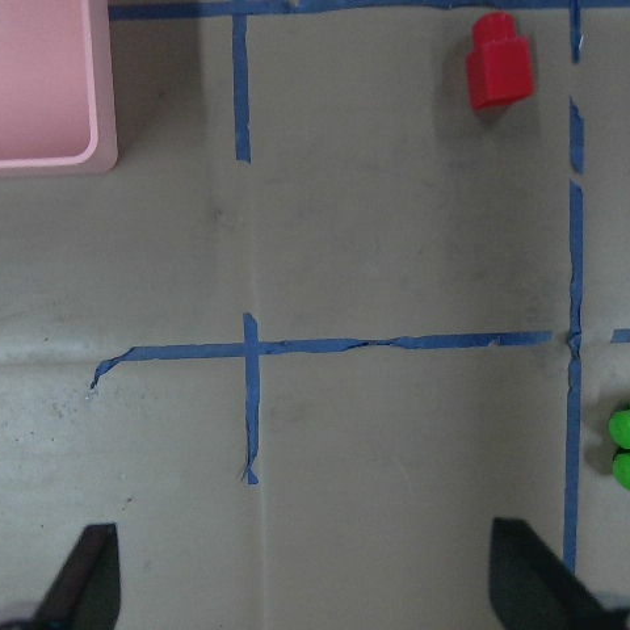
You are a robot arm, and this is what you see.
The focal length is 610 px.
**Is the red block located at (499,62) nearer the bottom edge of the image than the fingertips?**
no

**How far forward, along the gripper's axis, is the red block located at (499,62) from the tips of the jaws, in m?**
0.255 m

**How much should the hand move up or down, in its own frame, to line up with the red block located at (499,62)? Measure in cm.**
up 20.1 cm

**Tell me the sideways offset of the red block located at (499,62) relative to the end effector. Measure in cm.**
right 14.6 cm

